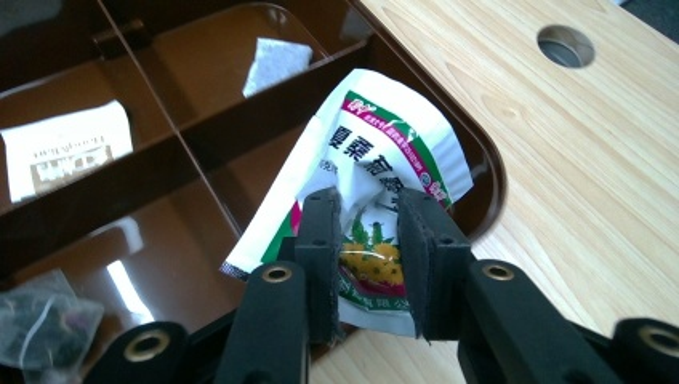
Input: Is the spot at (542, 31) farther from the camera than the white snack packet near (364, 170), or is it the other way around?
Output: The spot at (542, 31)
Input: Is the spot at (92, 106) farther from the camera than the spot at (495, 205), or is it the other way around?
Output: The spot at (92, 106)
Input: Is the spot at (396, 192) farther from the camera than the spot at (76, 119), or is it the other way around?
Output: The spot at (76, 119)
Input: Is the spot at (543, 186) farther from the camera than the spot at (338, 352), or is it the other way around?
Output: The spot at (543, 186)
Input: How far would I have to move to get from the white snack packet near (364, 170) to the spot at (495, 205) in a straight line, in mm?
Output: Around 92mm
